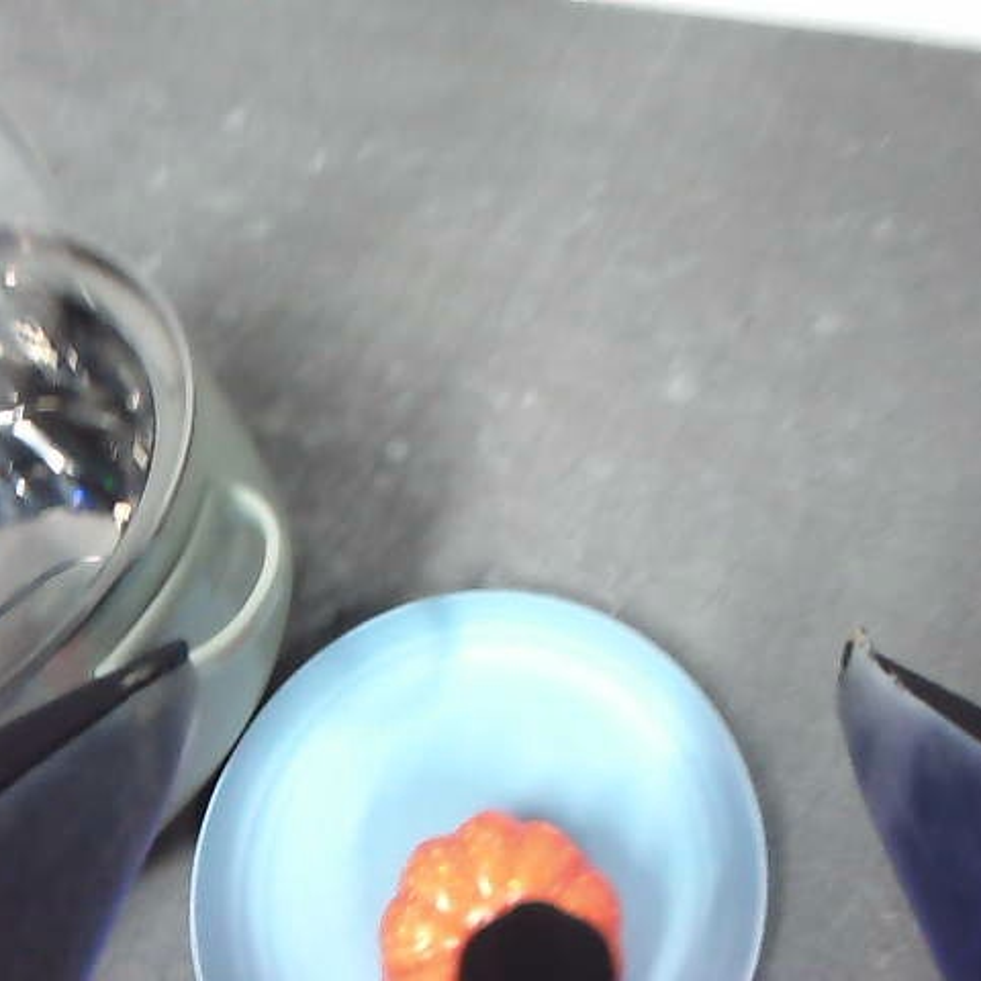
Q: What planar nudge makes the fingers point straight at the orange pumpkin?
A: Left 0.006 metres; down 0.141 metres
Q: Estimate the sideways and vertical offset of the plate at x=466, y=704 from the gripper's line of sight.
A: Left 0.021 metres; down 0.146 metres
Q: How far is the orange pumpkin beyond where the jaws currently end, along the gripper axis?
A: 0.111 metres
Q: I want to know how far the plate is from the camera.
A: 0.375 metres
